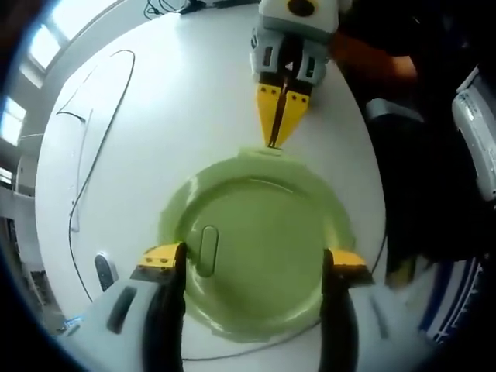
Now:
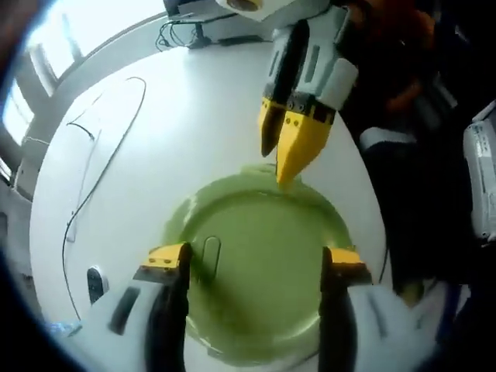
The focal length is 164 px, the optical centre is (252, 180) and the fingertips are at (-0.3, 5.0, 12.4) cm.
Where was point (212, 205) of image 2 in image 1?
[211, 191]
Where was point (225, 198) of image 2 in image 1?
[223, 183]
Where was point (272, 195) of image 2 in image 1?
[271, 182]
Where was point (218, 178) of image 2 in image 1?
[217, 161]
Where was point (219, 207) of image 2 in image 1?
[218, 193]
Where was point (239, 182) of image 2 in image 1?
[238, 167]
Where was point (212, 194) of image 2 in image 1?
[211, 180]
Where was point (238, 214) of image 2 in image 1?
[237, 200]
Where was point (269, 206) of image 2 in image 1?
[268, 192]
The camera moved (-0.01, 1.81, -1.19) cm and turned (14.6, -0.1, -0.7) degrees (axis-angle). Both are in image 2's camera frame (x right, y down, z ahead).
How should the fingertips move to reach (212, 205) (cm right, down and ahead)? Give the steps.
Match in image 1: (211, 191)
Lens distortion: small
With the camera's turn undone = (211, 191) rotated by (-14.6, 0.1, 0.7) degrees = (209, 234)
Disparity in y = 234 − 205 = 29 px
Pixels from centre = 234 − 180 = 54 px
Depth = (focal length × move down − pixels from centre × move ahead) ÷ disparity = (164 × 1.81 − 54 × (-1.19)) ÷ 29 = (296.84 − (-64.26)) ÷ 29 = 361.1 ÷ 29 = 12.5 cm
Right of the camera = (x − centre x) × depth ÷ focal length = (212 − 252) × 12.5 ÷ 164 = -3.0 cm
Down from the camera = (y − centre y) × depth ÷ focal length = (205 − 180) × 12.5 ÷ 164 = 1.9 cm
From the fingertips = (right, down, depth) − fingertips = (-3.0, 1.9, 12.5) − (-0.3, 5.0, 12.4) = (-2.7, -3.1, 0.1) cm
Is that point where the fingertips would close? no
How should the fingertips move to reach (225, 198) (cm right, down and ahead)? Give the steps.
Match in image 1: (223, 183)
Lens distortion: small
With the camera's turn undone = (223, 183) rotated by (-14.6, 0.1, 0.7) degrees = (222, 226)
Disparity in y = 226 − 198 = 28 px
Pixels from centre = 226 − 180 = 46 px
Depth = (focal length × move down − pixels from centre × move ahead) ÷ disparity = (164 × 1.81 − 46 × (-1.19)) ÷ 28 = (296.84 − (-54.74)) ÷ 28 = 351.58 ÷ 28 = 12.6 cm
Right of the camera = (x − centre x) × depth ÷ focal length = (225 − 252) × 12.6 ÷ 164 = -2.1 cm
Down from the camera = (y − centre y) × depth ÷ focal length = (198 − 180) × 12.6 ÷ 164 = 1.4 cm
From the fingertips = (right, down, depth) − fingertips = (-2.1, 1.4, 12.6) − (-0.3, 5.0, 12.4) = (-1.8, -3.6, 0.2) cm
Is that point where the fingertips would close? no
